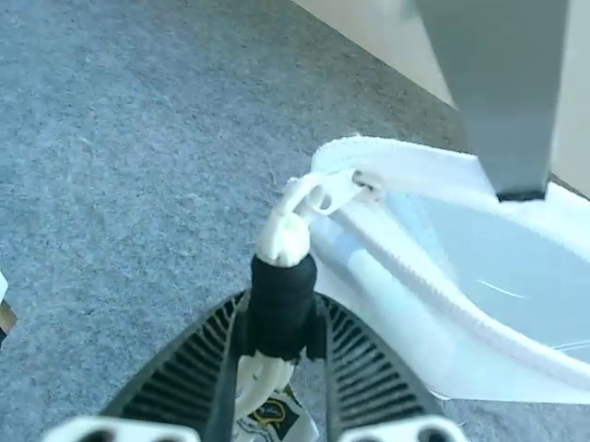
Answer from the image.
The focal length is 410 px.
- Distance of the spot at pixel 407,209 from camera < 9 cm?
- No
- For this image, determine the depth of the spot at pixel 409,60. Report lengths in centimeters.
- 55.0 cm
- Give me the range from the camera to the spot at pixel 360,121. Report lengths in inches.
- 18.1 in
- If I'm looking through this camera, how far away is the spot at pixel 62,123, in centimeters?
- 34.4 cm
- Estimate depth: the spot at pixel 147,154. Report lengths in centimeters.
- 35.0 cm
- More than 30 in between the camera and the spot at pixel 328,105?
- No
